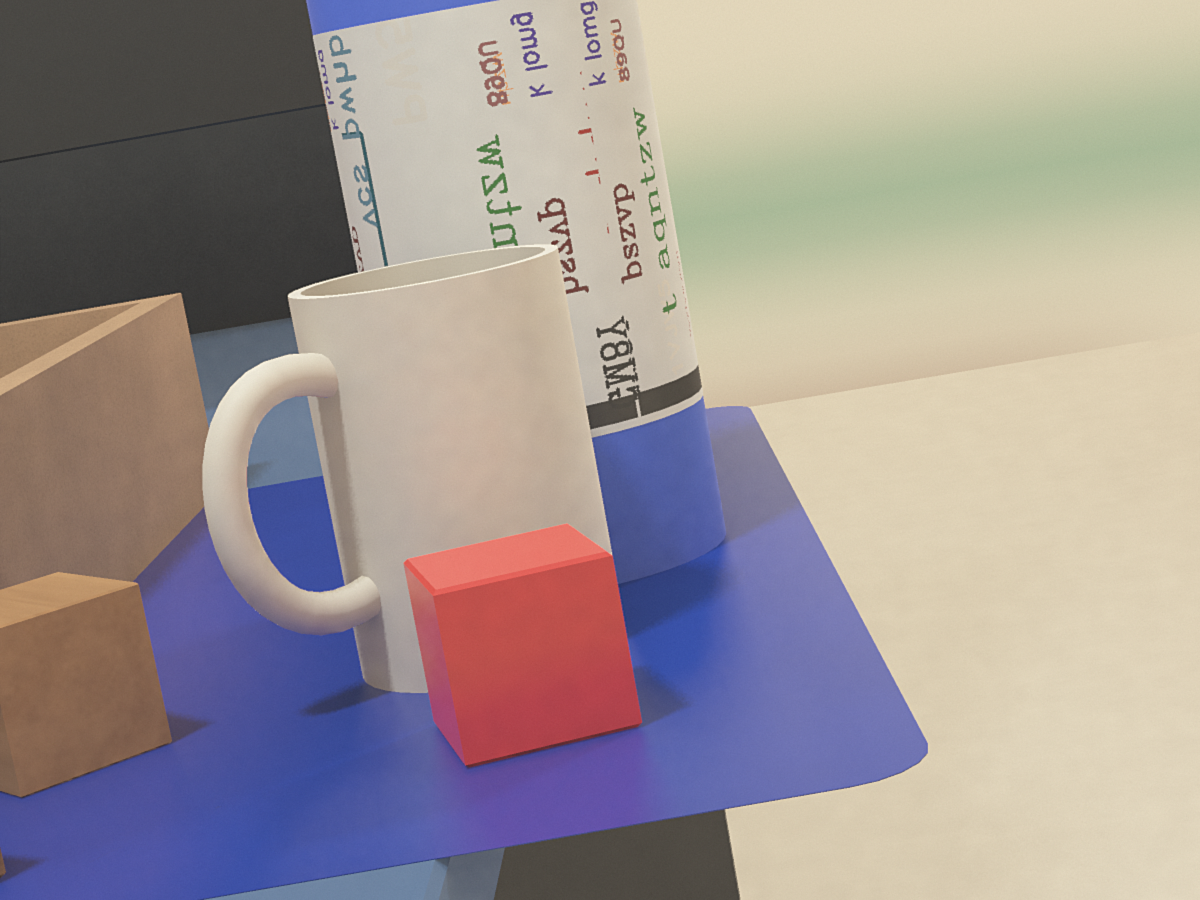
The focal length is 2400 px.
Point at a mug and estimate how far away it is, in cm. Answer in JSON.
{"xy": [414, 436], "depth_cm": 54.6}
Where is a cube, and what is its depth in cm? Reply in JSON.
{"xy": [523, 643], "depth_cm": 49.4}
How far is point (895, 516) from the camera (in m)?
3.832
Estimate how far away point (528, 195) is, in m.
0.616
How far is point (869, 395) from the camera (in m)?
4.983
